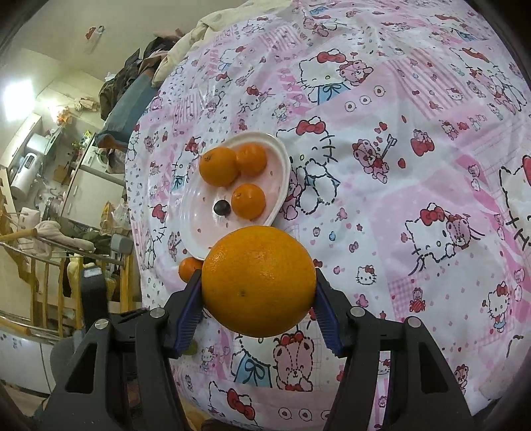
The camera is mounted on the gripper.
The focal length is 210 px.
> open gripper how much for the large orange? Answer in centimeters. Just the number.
6
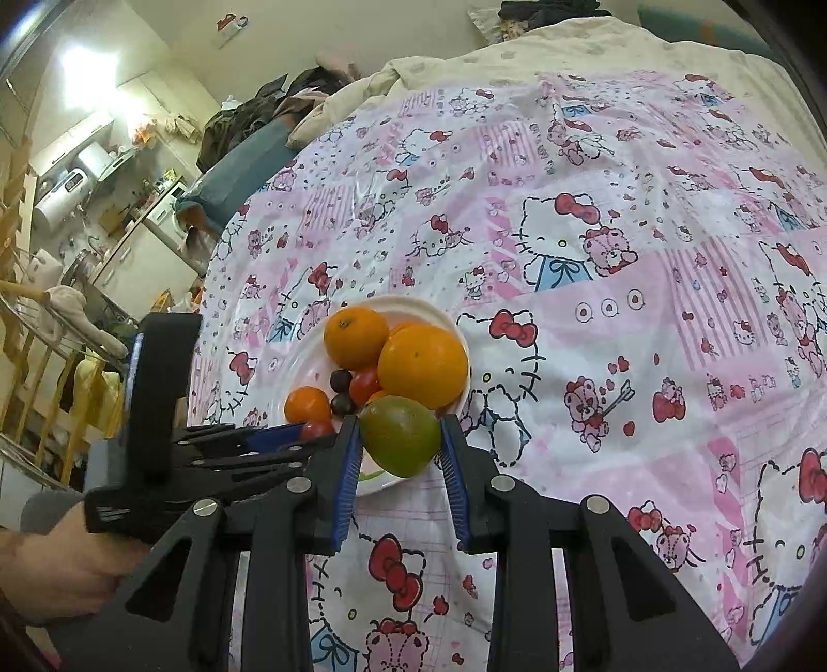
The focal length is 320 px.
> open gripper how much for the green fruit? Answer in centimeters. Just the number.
3
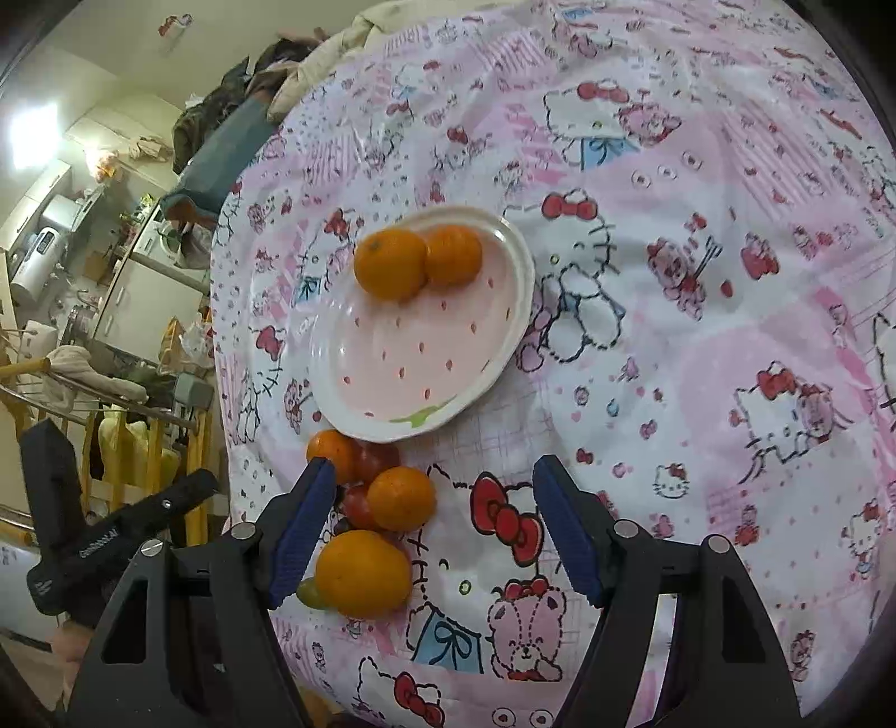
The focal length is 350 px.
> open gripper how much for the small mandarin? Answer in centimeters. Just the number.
4
